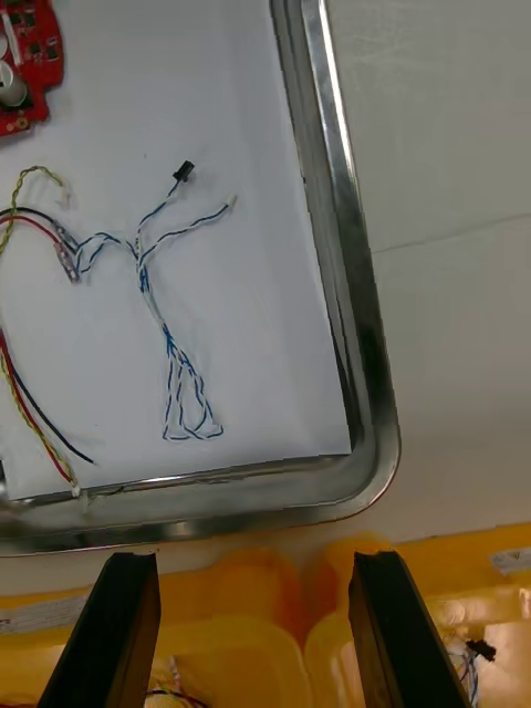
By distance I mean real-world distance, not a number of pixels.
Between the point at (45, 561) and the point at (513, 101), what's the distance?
372 mm
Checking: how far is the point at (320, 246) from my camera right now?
225 mm
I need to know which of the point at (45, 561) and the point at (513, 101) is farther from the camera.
The point at (45, 561)
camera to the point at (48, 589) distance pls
283 mm
